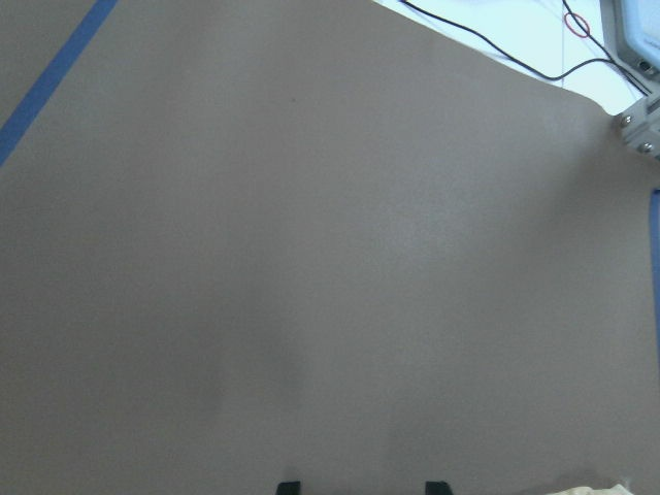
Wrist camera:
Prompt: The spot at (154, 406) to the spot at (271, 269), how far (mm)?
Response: Best guess: 91 millimetres.

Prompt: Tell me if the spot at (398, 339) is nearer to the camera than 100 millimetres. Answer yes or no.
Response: No.

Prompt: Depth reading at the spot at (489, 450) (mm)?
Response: About 272 millimetres.

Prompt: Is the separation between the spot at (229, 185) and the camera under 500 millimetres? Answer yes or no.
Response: Yes.

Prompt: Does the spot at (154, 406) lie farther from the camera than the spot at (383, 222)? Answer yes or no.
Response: No.

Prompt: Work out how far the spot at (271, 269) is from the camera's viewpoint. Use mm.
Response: Approximately 267 millimetres.

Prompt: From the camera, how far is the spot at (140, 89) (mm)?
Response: The camera is 281 millimetres from the spot at (140, 89).

